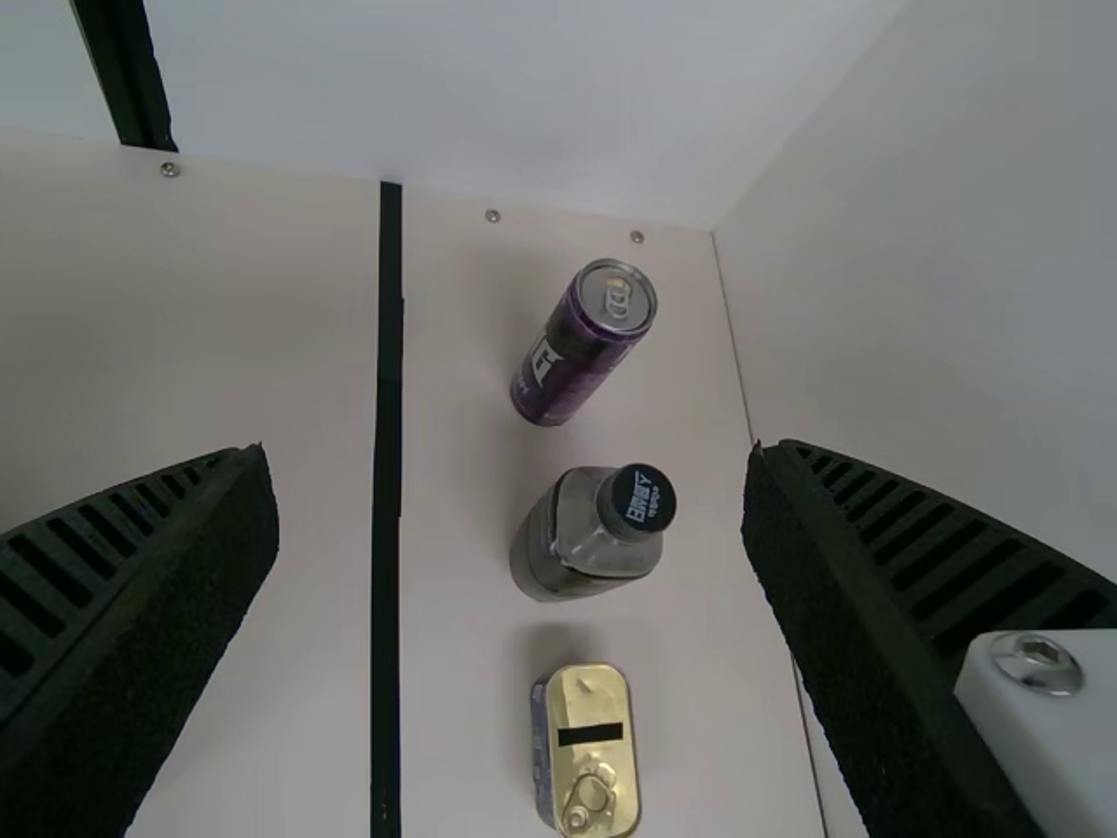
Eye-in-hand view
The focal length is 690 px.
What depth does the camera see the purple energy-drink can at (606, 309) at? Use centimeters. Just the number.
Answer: 42.0
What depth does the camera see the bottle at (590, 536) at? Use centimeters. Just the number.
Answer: 37.8
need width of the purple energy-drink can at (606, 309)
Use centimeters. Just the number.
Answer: 5.3
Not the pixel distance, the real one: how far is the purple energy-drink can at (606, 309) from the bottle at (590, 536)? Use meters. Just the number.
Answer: 0.138
